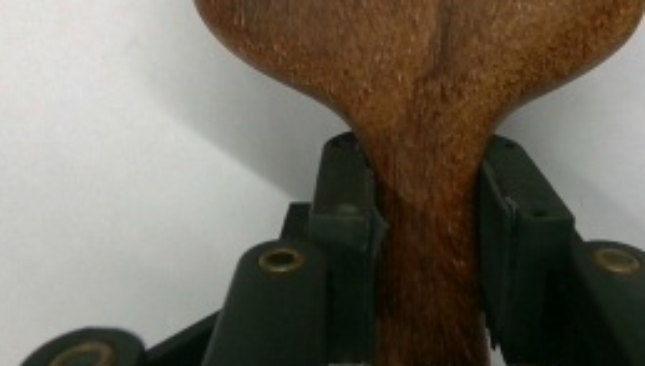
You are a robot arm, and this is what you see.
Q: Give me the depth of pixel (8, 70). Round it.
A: 5 in
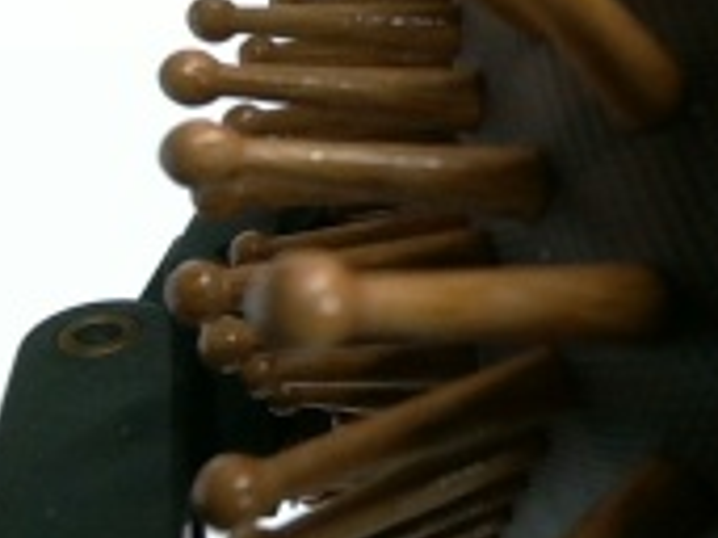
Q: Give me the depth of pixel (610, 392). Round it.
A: 3 in
